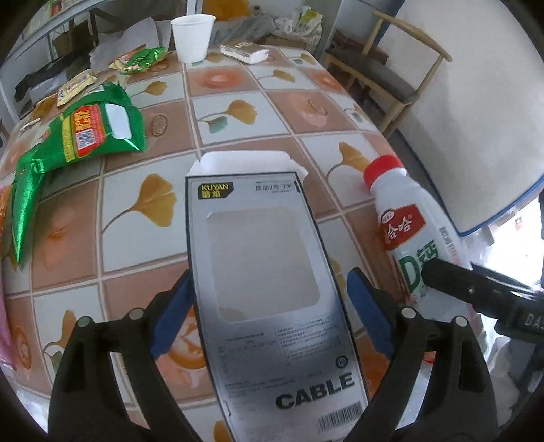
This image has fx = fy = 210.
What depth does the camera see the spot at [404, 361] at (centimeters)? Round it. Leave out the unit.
5
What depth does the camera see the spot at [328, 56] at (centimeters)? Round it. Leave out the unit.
67
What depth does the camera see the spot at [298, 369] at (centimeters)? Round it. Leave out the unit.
8
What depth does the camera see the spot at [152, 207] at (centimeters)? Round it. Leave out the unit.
14
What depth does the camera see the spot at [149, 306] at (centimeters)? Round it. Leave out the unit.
7
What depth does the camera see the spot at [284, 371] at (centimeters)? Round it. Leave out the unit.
8
